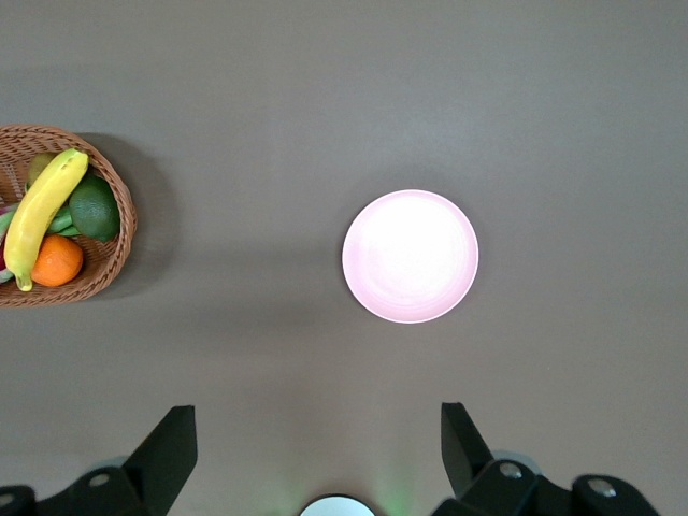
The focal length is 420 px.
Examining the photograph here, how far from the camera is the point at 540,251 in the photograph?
0.618m

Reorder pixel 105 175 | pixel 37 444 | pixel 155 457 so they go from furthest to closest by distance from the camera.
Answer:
pixel 37 444, pixel 105 175, pixel 155 457

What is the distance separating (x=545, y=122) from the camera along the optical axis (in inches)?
23.02

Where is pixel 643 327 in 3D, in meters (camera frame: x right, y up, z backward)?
(0.456, -0.104, -0.634)

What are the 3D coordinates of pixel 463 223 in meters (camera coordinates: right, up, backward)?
(0.169, 0.053, -0.600)

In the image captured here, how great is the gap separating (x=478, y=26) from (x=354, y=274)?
38.5cm

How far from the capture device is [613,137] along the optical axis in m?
0.585

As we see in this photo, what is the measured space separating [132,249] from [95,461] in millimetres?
381

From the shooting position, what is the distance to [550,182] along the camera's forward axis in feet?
1.967

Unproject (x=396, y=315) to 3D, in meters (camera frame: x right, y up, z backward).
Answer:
(0.074, -0.084, -0.625)

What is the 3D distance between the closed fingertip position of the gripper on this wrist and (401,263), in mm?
470

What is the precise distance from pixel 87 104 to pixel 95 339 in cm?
36.1

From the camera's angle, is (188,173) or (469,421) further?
(188,173)

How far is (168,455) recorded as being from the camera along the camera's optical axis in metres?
0.125

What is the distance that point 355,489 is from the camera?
2.295 feet

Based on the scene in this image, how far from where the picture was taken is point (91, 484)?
3.98 inches

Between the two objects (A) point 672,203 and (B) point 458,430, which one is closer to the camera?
(B) point 458,430

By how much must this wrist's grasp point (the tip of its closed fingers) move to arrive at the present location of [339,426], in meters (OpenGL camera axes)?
(-0.001, -0.213, -0.515)

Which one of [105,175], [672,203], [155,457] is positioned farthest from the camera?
[672,203]

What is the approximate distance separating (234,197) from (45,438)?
20.93 inches

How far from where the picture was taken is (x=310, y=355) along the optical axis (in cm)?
65.8

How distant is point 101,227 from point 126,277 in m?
0.111

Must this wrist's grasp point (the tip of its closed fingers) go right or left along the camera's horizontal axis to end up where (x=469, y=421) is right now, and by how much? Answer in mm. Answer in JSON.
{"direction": "right", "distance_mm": 50}

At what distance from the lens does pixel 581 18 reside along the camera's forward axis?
56.0 centimetres

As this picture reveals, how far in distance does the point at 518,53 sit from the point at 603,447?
0.628 metres

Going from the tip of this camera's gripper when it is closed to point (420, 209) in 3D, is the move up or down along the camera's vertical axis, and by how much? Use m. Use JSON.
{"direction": "up", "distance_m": 0.133}

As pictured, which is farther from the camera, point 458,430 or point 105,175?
point 105,175
